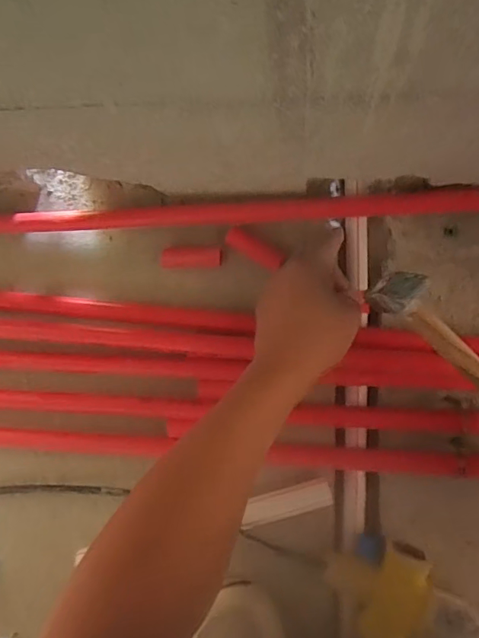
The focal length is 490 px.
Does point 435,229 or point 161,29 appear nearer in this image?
point 161,29

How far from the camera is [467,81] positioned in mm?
267

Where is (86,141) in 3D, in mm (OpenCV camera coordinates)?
(-116, -134, 368)

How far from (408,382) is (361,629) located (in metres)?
0.230

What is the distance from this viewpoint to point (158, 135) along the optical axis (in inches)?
13.96

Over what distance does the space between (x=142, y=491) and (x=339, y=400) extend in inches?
8.88

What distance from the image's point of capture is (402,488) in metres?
0.476

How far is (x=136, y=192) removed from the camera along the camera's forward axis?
506mm

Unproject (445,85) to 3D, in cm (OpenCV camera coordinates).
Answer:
(11.3, -12.9, 27.2)

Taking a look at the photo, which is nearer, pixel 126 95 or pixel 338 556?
pixel 126 95

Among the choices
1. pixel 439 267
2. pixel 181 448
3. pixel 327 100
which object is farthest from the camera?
pixel 439 267

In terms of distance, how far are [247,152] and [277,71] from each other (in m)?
0.120

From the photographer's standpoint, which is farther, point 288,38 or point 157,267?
point 157,267

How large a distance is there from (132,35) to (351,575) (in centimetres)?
46.9

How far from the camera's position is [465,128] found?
327 millimetres

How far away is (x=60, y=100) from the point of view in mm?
304

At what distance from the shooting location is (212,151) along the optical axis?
38.1cm

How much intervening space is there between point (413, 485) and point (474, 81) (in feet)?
1.166

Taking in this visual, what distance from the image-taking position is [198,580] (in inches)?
12.50

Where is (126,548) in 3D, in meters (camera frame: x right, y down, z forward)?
(-0.068, 0.137, 0.296)

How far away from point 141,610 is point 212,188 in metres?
0.344

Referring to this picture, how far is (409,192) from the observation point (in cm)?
47.0

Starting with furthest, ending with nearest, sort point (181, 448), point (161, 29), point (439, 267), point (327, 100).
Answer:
point (439, 267) → point (181, 448) → point (327, 100) → point (161, 29)
